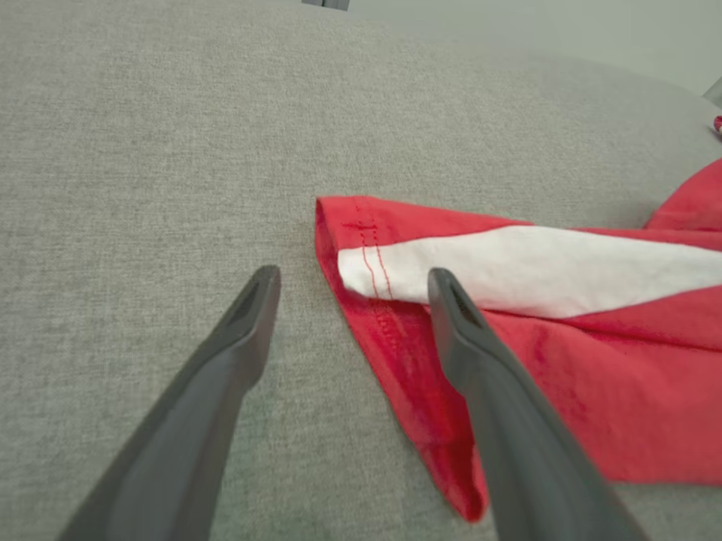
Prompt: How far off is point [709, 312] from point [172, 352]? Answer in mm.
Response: roughly 182 mm

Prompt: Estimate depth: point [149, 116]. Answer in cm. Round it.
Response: roughly 16 cm

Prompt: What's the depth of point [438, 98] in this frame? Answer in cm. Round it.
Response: roughly 24 cm

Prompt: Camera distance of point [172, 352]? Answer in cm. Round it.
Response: roughly 11 cm

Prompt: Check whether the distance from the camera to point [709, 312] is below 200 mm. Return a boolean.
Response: true

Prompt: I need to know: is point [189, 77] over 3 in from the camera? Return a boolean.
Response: true

